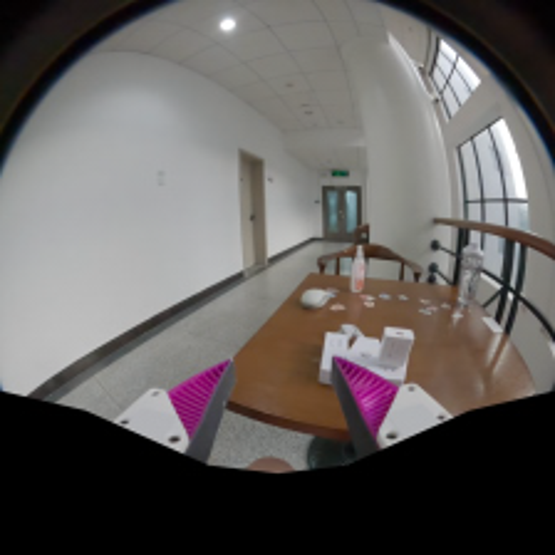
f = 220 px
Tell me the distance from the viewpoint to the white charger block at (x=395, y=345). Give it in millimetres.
About 268 mm
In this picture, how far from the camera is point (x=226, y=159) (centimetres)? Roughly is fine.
About 276 cm
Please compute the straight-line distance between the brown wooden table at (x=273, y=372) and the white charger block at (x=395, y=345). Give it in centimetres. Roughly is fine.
About 20 cm
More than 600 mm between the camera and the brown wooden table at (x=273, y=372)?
Nope
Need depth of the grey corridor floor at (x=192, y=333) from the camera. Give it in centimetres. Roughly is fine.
About 178 cm
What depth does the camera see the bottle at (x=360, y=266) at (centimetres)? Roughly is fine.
About 65 cm
